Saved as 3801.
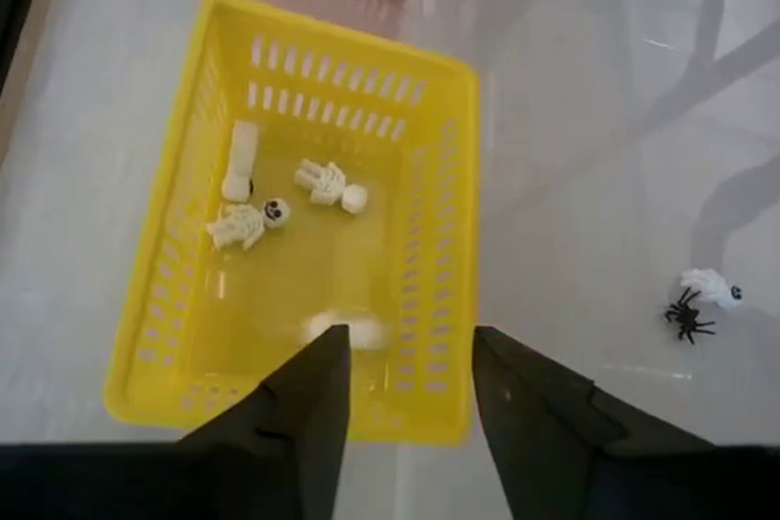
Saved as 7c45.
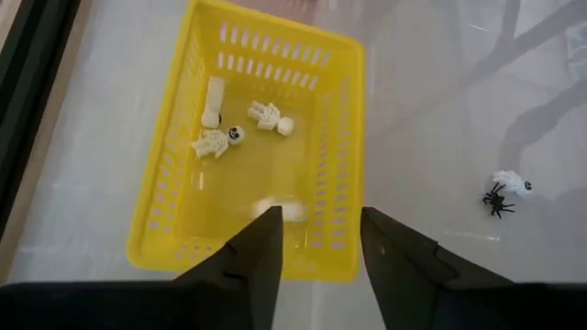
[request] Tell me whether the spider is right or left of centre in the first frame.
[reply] right
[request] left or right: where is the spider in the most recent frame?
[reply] right
